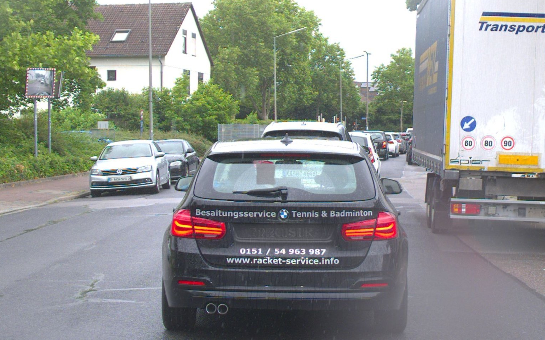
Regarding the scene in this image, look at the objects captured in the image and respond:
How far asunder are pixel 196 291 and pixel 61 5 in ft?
133

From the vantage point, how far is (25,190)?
3153cm

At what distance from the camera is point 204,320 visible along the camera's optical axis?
865cm

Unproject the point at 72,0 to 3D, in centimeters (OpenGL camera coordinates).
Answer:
(-660, 556, -4022)

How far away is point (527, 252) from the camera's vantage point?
15834mm

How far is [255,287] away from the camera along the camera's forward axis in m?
7.91

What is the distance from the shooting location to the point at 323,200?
28.4 feet

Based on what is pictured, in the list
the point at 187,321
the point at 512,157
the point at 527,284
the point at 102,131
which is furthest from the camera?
the point at 102,131

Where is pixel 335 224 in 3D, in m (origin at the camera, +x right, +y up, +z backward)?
(0.41, -0.36, -7.95)

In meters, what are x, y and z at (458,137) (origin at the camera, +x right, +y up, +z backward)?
(2.33, 0.41, -15.19)

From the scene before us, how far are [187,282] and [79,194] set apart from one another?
23.2m

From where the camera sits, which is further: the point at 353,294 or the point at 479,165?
the point at 479,165

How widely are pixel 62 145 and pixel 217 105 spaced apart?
27557 millimetres

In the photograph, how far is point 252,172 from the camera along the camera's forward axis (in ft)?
32.1

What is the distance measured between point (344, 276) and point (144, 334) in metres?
1.36

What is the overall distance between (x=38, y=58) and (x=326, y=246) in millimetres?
31761

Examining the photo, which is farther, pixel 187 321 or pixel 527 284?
pixel 527 284

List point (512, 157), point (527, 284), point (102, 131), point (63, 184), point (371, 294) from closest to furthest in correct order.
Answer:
point (371, 294), point (527, 284), point (512, 157), point (63, 184), point (102, 131)

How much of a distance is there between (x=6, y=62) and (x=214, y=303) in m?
32.9

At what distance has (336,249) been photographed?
26.2 feet

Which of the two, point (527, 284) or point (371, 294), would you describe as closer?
point (371, 294)

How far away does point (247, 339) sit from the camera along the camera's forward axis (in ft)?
26.5

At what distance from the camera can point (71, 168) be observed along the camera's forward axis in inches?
1539
